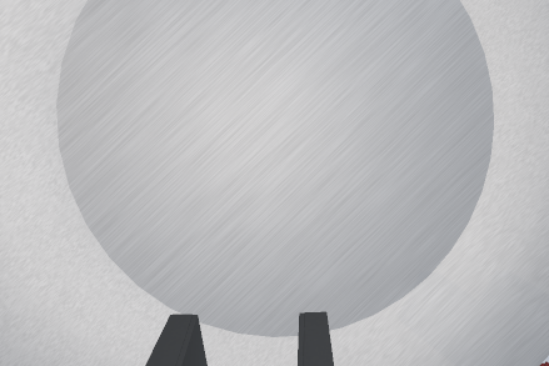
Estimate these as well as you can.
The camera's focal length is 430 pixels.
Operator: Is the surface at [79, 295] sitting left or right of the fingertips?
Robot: left
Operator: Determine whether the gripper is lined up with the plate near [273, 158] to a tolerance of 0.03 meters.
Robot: yes
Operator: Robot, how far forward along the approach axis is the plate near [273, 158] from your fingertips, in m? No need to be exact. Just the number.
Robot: 0.07
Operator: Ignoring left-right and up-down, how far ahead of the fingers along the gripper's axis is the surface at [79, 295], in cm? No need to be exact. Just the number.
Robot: 4
